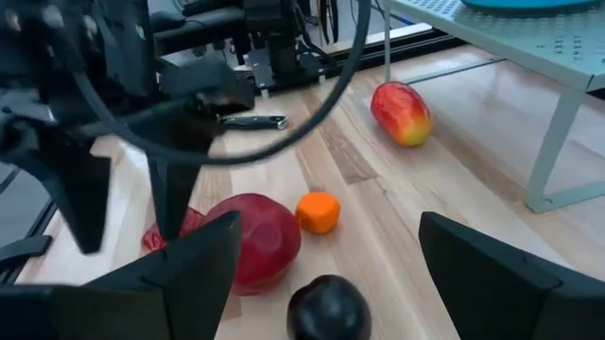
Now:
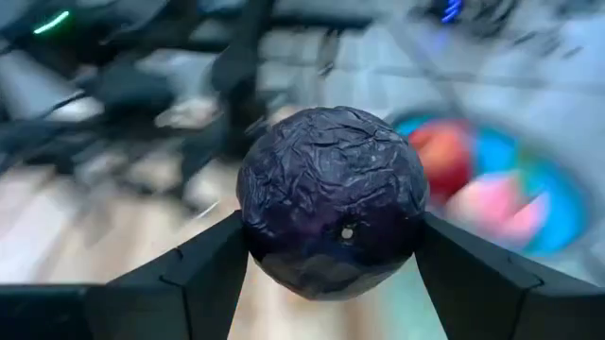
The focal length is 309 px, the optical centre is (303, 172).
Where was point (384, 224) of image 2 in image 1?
moved
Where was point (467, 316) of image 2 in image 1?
on the gripper
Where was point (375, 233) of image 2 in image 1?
moved
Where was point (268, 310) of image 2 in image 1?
[384, 169]
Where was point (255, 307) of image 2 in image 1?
[370, 171]
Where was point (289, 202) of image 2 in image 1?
moved
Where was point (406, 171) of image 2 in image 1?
moved
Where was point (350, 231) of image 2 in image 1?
moved
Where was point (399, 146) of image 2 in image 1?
moved
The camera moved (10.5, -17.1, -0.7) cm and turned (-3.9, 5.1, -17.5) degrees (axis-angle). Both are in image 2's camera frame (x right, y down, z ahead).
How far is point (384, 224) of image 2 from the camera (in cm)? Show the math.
Same point in image 1: it moved, so can't triangulate
Estimated depth ≈ 8.6 cm
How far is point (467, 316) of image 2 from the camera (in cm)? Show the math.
Same point in image 1: it moves with the camera, so can't triangulate
Estimated depth ≈ 7.5 cm
